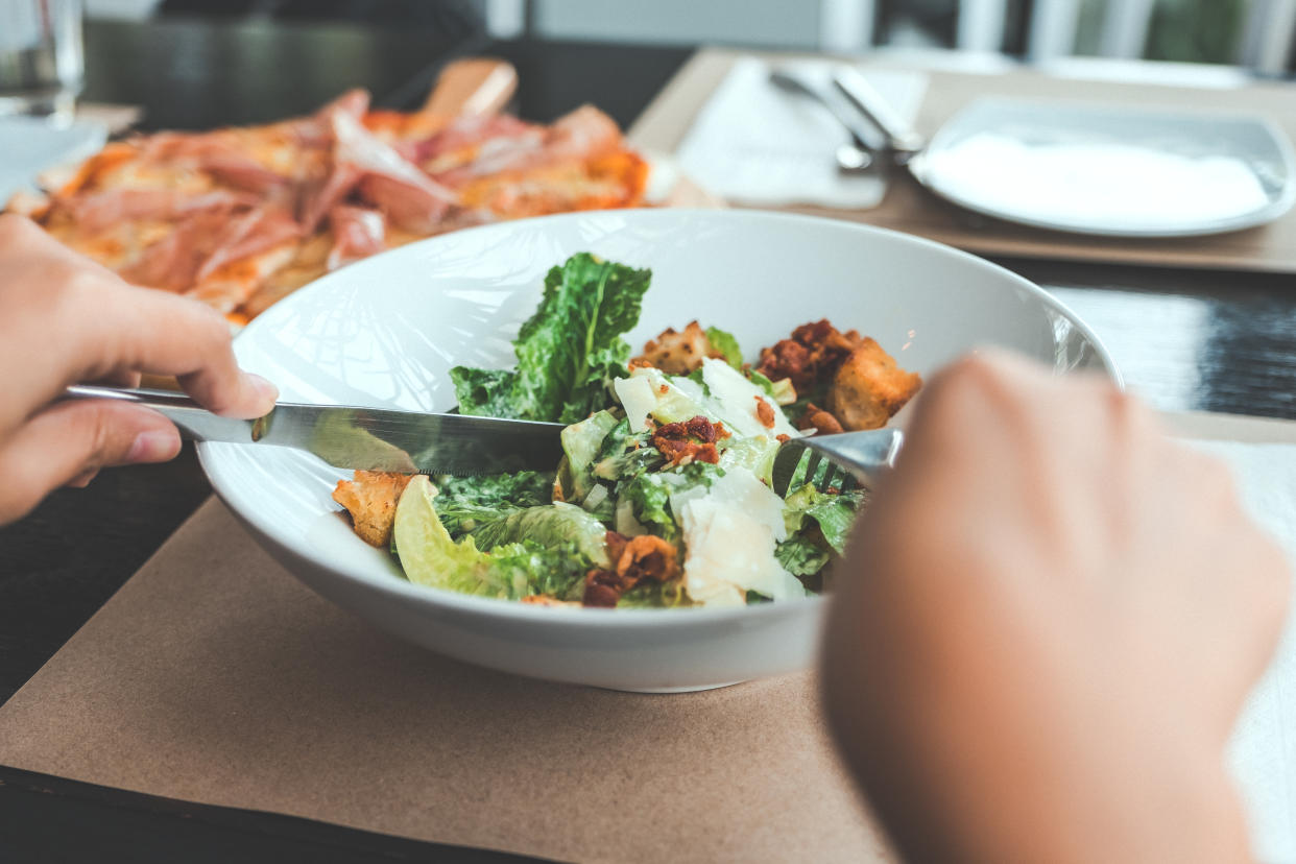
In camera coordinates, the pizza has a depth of 714 mm.
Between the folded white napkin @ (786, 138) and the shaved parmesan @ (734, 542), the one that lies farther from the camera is the folded white napkin.
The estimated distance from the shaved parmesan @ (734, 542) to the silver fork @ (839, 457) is 36 mm.
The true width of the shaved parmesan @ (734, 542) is 27 mm.
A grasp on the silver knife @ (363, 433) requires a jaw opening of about 18 mm.
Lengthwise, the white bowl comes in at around 288 mm.
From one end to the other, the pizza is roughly 303 mm.
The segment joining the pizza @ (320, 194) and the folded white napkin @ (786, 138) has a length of 301 mm.
